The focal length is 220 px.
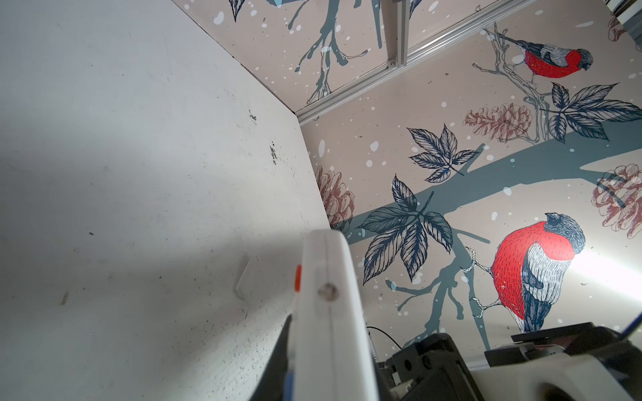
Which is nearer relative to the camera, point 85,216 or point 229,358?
point 85,216

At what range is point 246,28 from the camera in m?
0.53

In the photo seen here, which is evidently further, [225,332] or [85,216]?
[225,332]

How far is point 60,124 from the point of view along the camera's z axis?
0.623 ft

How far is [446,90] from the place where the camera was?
2.437 ft

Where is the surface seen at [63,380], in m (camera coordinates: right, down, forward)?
(-0.168, 0.113, 0.148)

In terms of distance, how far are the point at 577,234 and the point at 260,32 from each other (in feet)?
3.15

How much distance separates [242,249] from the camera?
344 millimetres

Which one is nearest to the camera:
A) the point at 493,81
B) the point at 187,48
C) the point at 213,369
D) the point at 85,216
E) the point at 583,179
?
the point at 85,216

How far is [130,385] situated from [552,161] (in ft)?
3.10

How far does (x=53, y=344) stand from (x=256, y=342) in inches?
8.10

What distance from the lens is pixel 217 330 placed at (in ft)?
0.85

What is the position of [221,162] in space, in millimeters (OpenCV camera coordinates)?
(-160, -50, 367)

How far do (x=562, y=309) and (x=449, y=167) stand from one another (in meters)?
0.46

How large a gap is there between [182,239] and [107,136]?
0.391ft

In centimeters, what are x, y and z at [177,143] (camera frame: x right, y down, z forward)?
(-18.8, -6.4, 29.7)

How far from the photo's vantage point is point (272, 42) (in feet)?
1.93

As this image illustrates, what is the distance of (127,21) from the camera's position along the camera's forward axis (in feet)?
0.95

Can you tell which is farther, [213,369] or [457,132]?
[457,132]

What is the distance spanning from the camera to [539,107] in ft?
2.13

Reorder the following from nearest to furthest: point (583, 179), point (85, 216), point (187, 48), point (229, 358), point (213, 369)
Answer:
point (85, 216) < point (213, 369) < point (229, 358) < point (187, 48) < point (583, 179)

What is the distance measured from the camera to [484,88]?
27.73 inches

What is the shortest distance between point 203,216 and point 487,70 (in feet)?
2.90
